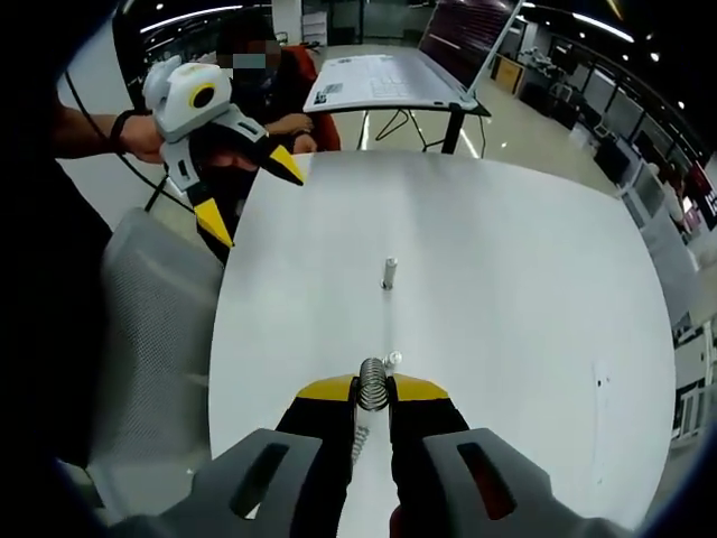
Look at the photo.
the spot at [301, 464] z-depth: 1.7 inches.
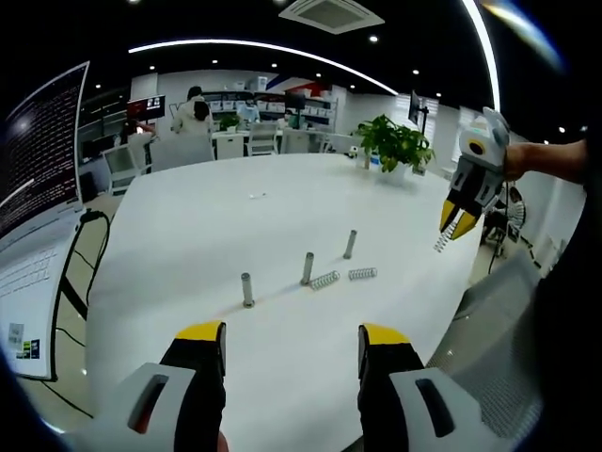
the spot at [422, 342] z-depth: 8.6 inches.
